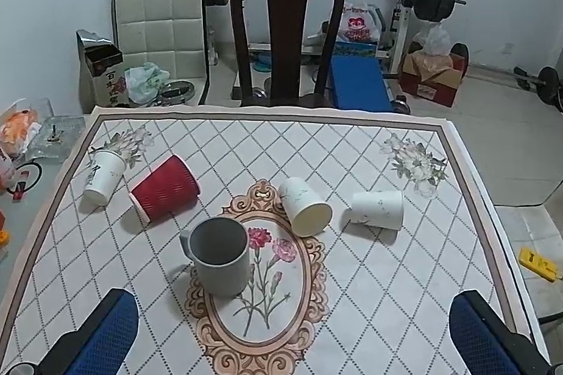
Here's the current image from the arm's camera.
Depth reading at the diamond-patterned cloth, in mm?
About 536 millimetres.

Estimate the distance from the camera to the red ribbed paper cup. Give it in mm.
About 615 millimetres.

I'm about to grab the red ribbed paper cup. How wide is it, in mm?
About 116 millimetres.

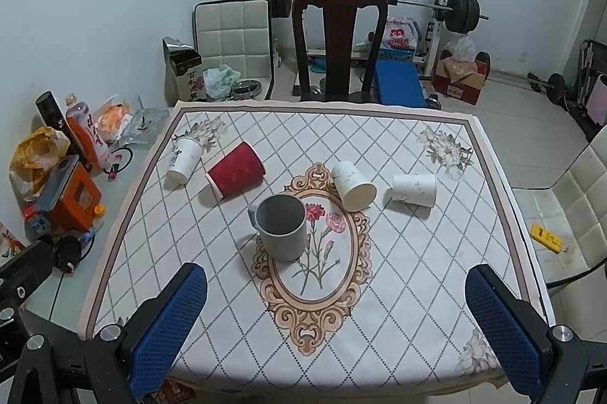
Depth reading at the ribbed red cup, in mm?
About 608 millimetres.

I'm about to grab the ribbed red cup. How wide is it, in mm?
About 105 millimetres.

